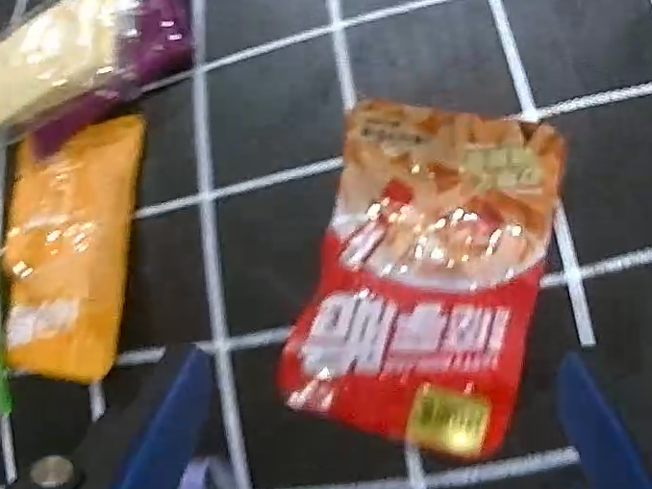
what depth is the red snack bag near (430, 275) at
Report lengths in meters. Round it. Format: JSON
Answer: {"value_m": 0.15}
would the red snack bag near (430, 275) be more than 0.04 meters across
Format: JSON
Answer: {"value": true}
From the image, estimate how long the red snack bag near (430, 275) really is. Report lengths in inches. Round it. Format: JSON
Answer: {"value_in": 3}
